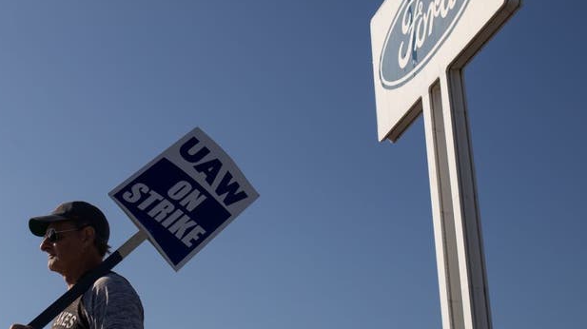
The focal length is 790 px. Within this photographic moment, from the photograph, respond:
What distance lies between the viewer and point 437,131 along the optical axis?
409 inches

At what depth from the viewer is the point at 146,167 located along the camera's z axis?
386 centimetres

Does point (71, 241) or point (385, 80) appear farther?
point (385, 80)

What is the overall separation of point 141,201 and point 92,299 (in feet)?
2.20

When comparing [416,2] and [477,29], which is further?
[416,2]

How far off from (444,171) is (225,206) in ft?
21.8

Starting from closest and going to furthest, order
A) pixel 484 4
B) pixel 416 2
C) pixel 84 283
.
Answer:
pixel 84 283, pixel 484 4, pixel 416 2

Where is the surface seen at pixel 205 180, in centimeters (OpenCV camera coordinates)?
(-44, 8, 393)

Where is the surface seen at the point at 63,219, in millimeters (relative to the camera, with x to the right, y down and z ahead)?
(-1080, 256, 3718)

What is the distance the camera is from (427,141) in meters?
10.4

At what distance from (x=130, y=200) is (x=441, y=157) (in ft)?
23.3

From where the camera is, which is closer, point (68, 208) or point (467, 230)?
point (68, 208)

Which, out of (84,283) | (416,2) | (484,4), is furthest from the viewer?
(416,2)

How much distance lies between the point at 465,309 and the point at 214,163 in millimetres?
5613

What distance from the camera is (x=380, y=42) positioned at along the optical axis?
1276cm

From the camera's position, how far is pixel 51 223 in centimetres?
373

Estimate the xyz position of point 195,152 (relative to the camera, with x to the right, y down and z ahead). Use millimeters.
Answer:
(-492, -60, 3960)

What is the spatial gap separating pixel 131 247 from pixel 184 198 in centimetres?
40

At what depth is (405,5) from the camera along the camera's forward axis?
1170 cm

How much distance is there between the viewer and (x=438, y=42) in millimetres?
10125

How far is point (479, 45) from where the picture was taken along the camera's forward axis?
9.35m

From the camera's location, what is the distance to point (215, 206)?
3.90 meters

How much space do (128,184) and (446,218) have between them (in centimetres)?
662
